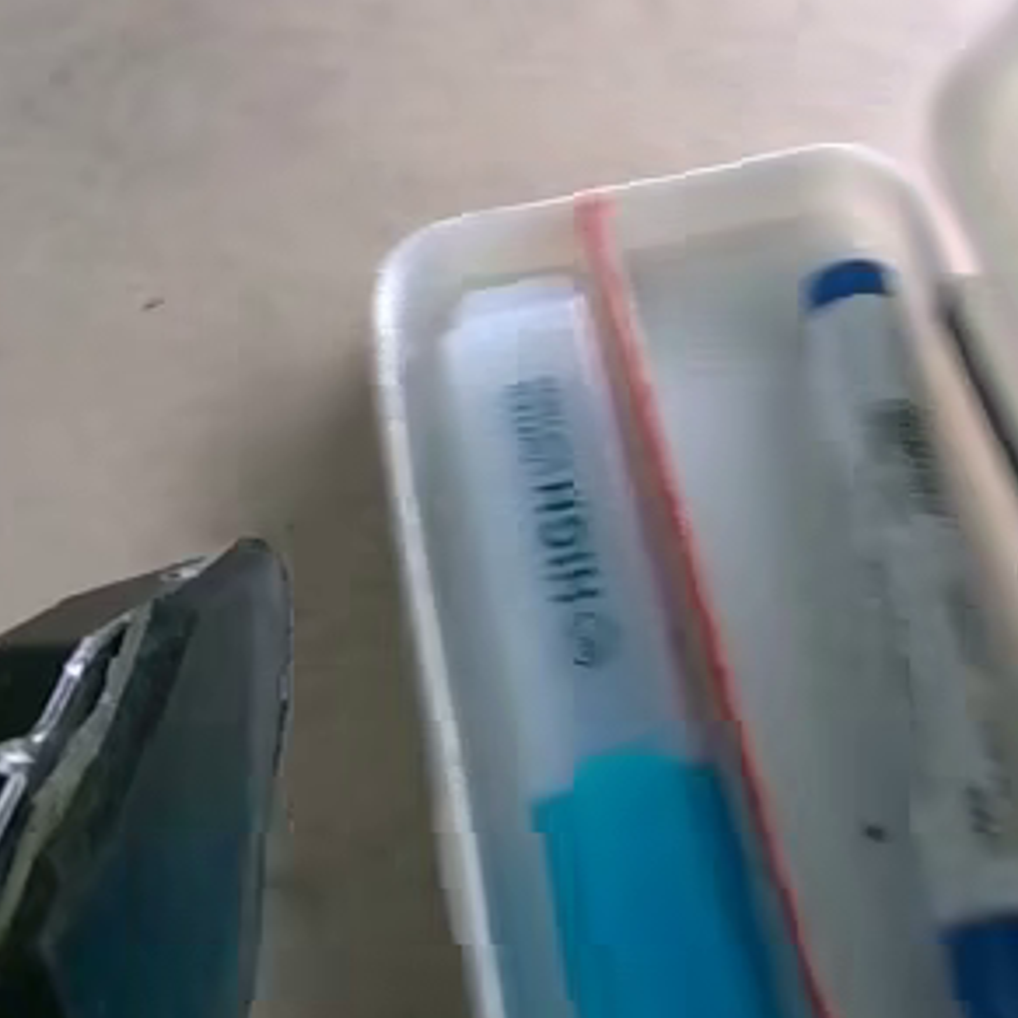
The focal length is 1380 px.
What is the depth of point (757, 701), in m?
0.178
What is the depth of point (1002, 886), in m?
0.164
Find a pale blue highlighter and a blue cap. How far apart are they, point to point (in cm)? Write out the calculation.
Pale blue highlighter: pixel (662, 949), depth ≈ 16.1 cm
Blue cap: pixel (1005, 963), depth ≈ 16.0 cm
Gap across the image ≈ 4.0 cm
Depth gap = 16.1 − 16.0 = 0.1 cm
Straight-line distance = √(gap across the image² + depth gap²) = √(4.0² + 0.1²) = 4.0 cm
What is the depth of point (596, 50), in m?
0.254
